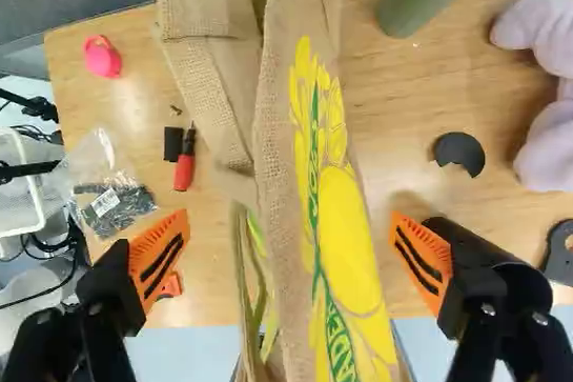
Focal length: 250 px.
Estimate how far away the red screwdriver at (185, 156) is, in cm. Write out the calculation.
True size ≈ 11.1 cm
Edges: (181, 191), (189, 127)
Apparent size = √((189 − 181)² + (191 − 127)²) = 64 px
Depth = focal length × true size / apparent size = 250 × 11.1 / 64 = 43.4 cm
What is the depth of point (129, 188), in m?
0.466
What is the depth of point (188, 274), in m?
0.484
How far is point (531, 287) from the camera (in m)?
0.269
